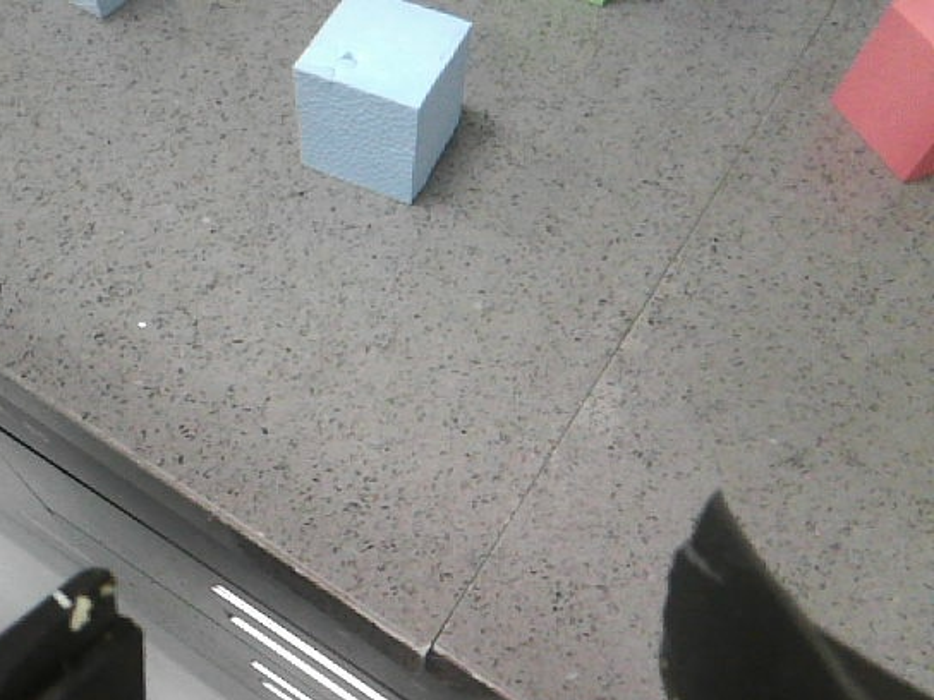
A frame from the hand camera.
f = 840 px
the block at pixel <378, 78> fingertip range (inches) = 11.6
